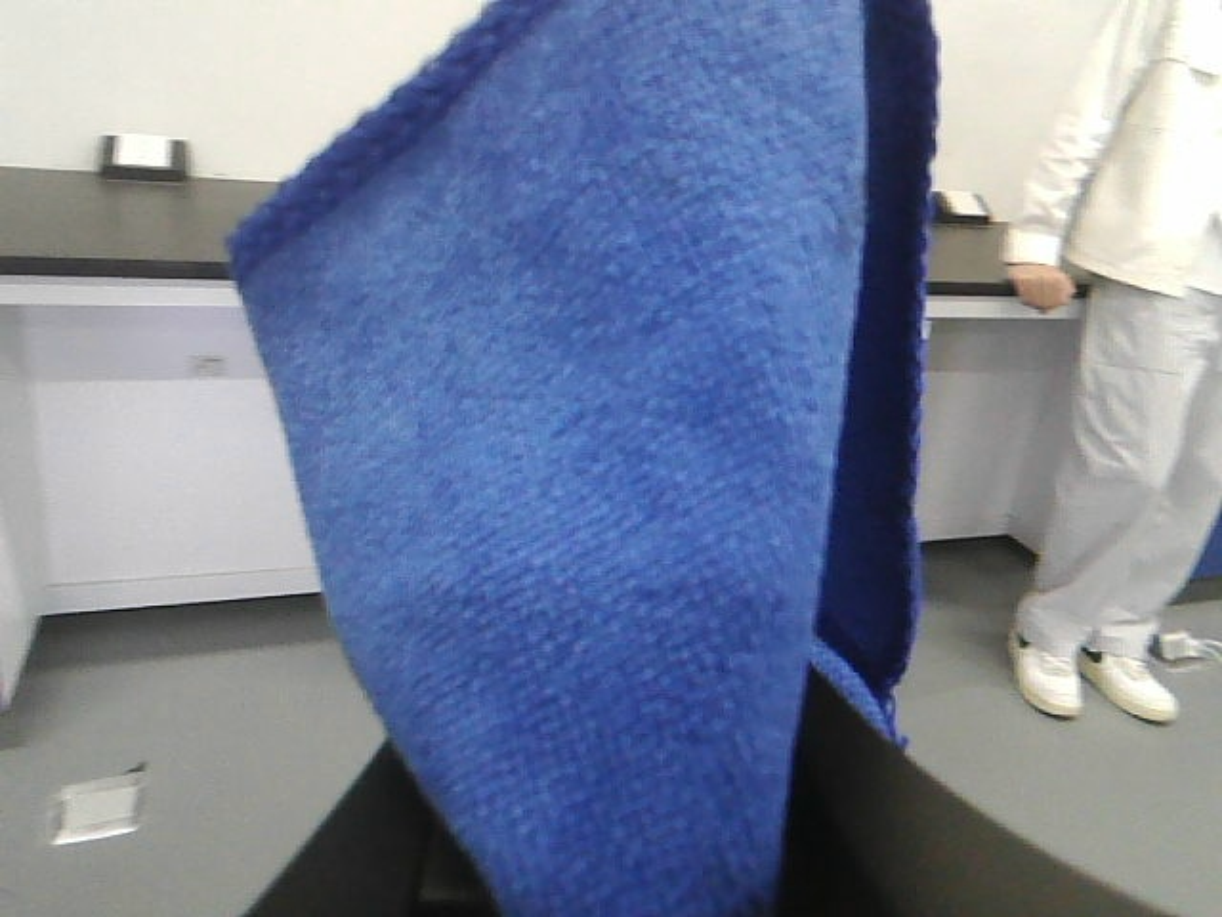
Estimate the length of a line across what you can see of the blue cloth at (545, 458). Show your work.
Actual span ~ 7.2 cm
Edge pixels: (293, 458), (915, 458)
Span in pixels = 915 - 293 = 622 px
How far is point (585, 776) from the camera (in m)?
0.075
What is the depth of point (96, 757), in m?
1.436
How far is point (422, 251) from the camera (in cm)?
9.0
